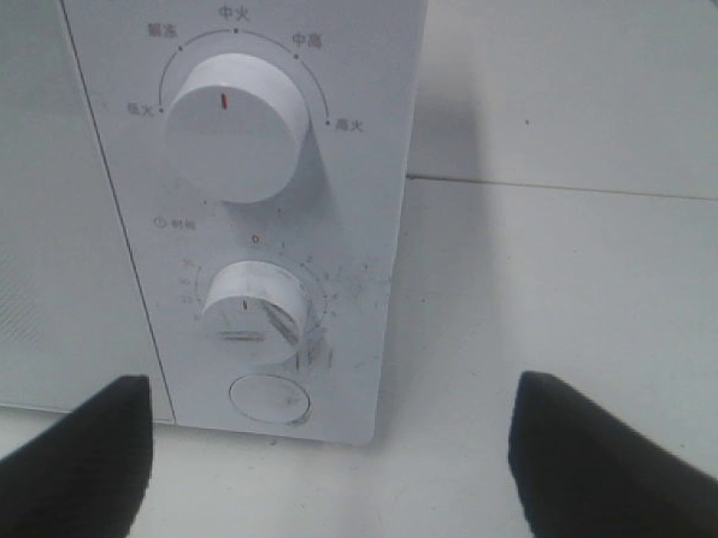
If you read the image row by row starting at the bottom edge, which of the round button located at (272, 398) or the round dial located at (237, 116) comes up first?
The round button

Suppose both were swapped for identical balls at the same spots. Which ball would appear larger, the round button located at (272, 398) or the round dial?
The round dial

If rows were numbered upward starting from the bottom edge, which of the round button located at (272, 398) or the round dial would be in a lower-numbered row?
The round button

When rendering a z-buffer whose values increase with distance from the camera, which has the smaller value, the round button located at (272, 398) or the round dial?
The round dial

